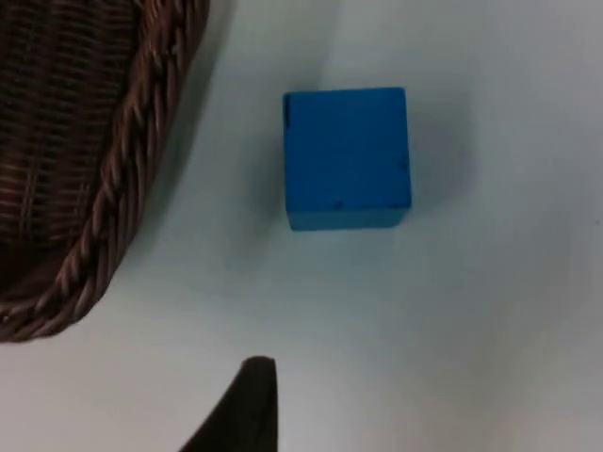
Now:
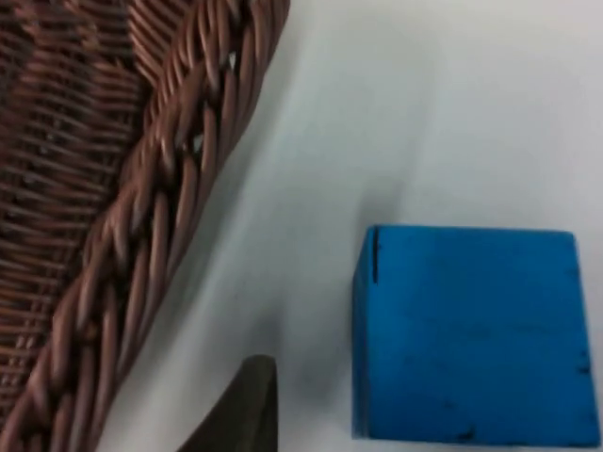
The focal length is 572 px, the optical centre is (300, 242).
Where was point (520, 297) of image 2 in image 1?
[370, 128]
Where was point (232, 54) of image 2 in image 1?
out of view
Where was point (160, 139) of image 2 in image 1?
[152, 49]
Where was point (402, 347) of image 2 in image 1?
[303, 162]
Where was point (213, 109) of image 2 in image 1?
[181, 28]
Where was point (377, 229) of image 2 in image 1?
[288, 95]
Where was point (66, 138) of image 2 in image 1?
[88, 52]
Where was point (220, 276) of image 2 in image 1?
[201, 139]
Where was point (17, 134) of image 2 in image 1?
[55, 51]
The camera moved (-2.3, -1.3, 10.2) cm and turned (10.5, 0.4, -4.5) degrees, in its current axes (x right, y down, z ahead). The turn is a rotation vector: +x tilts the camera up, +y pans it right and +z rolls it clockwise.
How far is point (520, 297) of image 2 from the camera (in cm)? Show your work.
Match in image 1: (370, 128)
Lens distortion: small
Corrected for the turn = (370, 128) rotated by (-10.5, -0.4, 4.5) degrees = (369, 240)
Shift in x = 369 - 520 = -151 px
Pixels from centre = 369 - 300 = 69 px
Depth = (focal length * move right - pixels from centre * move ahead) / shift = (572 * (-2.3) - 69 * 10.2) / (-151) = (-1315.6 - 703.8) / (-151) = -2019.4 / (-151) = 13.4 cm
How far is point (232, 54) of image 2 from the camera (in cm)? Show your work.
Match in image 1: out of view, so can't triangulate
Estimated depth: about 13.9 cm
